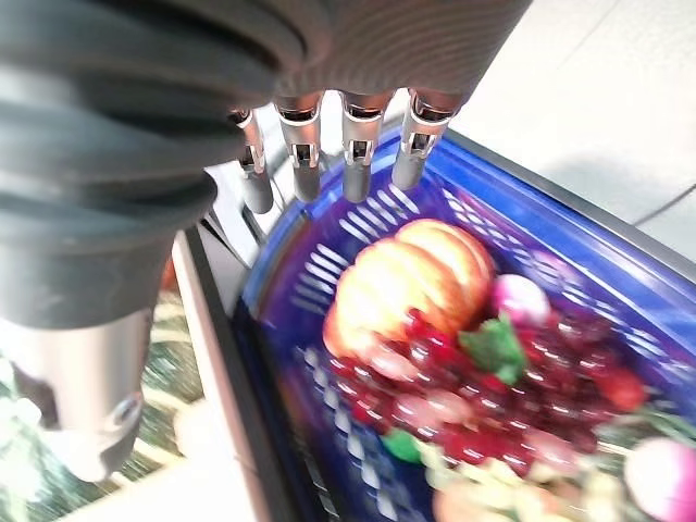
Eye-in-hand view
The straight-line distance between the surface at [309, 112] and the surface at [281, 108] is 1.1 cm.
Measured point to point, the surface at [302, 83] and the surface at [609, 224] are 25.9 cm apart.
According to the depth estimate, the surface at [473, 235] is 35.2 cm from the camera.
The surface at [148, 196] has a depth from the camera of 5.1 cm.
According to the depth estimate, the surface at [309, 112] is 13.5 cm from the camera.
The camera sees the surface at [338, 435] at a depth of 33.2 cm.
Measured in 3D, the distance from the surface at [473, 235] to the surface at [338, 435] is 23.8 cm.
